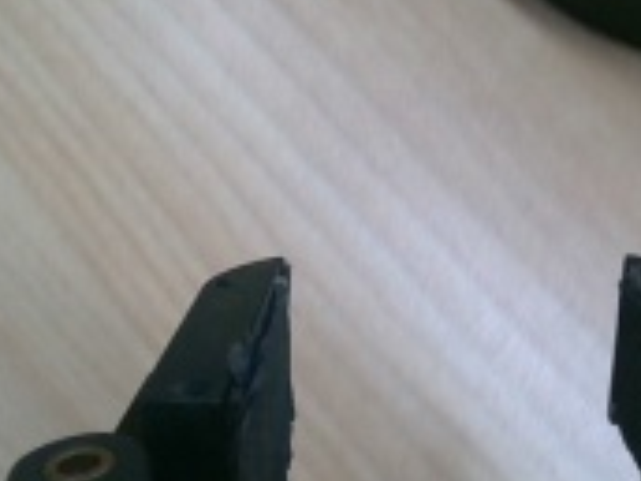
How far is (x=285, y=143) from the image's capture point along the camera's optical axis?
198 mm

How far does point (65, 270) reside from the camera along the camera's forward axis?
0.631ft

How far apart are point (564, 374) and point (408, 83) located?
0.260 feet

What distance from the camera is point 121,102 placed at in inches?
8.02

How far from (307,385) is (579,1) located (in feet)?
0.37

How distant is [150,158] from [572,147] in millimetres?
101

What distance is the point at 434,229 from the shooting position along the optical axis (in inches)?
7.44

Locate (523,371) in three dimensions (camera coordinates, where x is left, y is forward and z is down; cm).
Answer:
(-4.6, 17.8, 2.9)

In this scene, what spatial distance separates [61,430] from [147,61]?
0.09 metres

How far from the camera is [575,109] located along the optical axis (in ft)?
0.64

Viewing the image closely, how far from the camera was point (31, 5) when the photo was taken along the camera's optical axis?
213 mm

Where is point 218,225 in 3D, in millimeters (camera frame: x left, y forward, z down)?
(23, 193, -3)

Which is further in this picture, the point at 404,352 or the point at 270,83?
the point at 270,83

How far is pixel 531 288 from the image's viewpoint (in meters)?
0.18

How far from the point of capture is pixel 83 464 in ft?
0.23

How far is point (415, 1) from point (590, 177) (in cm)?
6.3

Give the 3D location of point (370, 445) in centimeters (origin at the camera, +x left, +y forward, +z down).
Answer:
(-1.1, 17.6, 4.5)

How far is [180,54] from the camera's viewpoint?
0.677 ft

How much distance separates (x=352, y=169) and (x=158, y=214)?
4.7 cm
